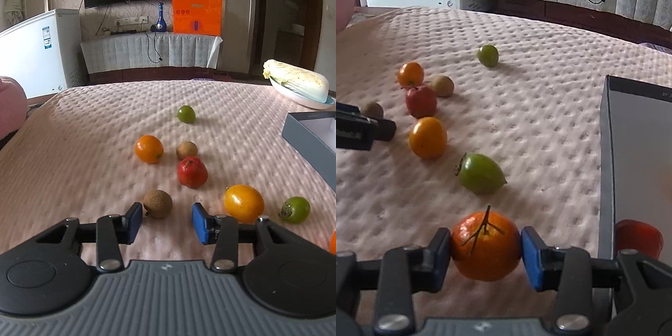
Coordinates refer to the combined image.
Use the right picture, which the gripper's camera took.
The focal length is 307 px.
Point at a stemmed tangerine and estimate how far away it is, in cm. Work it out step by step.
Pixel: (485, 250)
Edges: (454, 263), (518, 230)
Size in pixels = √((518 − 454)² + (263 − 230)²) = 72 px
Actual size ≈ 3.2 cm
Depth = focal length × actual size / size in pixels = 307 × 3.2 / 72 = 13.6 cm
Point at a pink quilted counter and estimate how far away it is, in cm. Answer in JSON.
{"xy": [541, 104], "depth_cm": 31.0}
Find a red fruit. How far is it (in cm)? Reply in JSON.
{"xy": [639, 235], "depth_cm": 15.3}
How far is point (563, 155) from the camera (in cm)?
25.2
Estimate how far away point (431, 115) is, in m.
0.30
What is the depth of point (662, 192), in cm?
21.2
